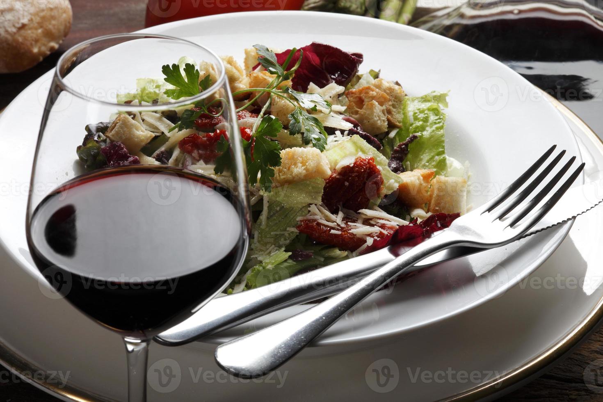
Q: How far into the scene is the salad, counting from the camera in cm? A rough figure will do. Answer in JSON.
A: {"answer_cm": 40}
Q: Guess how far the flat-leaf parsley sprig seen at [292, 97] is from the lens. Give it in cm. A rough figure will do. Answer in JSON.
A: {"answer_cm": 42}
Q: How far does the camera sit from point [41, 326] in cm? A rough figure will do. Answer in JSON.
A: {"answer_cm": 36}
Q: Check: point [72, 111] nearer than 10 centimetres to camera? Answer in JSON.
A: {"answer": false}
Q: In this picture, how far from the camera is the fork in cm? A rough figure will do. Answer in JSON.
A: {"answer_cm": 37}
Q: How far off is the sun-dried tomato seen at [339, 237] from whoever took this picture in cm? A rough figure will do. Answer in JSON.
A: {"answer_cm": 40}
